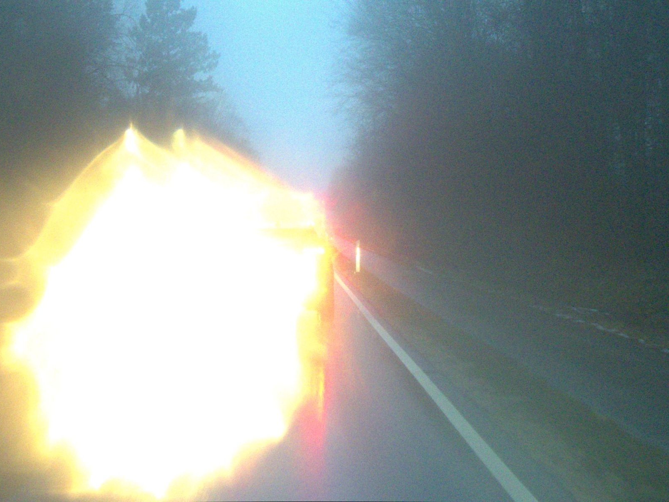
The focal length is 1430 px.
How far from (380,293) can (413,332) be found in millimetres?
808

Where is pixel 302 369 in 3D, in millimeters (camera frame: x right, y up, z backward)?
(-461, -1730, -21054)

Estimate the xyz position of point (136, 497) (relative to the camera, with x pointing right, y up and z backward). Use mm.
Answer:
(-1091, -1351, -7895)

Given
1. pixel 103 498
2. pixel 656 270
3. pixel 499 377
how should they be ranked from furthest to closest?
pixel 656 270
pixel 499 377
pixel 103 498

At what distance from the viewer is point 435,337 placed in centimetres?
1987

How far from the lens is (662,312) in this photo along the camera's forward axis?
3243 cm

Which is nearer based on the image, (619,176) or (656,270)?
(656,270)

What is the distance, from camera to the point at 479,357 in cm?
1690

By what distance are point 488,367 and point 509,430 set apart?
15.0ft

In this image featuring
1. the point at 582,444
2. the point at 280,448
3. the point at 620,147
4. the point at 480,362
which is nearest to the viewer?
the point at 582,444

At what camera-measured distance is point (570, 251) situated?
42851 millimetres

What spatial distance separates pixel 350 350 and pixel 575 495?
12.5 meters

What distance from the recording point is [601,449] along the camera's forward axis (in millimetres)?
10005

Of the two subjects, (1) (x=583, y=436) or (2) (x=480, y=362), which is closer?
(1) (x=583, y=436)

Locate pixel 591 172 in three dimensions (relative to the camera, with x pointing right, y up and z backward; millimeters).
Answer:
(7416, 2261, -41422)

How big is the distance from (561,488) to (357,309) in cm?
1266

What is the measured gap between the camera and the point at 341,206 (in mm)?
21219

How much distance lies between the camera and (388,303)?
21.0 m

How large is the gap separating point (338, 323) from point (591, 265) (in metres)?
21.4

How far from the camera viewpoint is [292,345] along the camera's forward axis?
2108cm

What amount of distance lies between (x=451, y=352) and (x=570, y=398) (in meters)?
3.83

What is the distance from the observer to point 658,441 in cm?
1045

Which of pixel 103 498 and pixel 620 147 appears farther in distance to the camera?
pixel 620 147
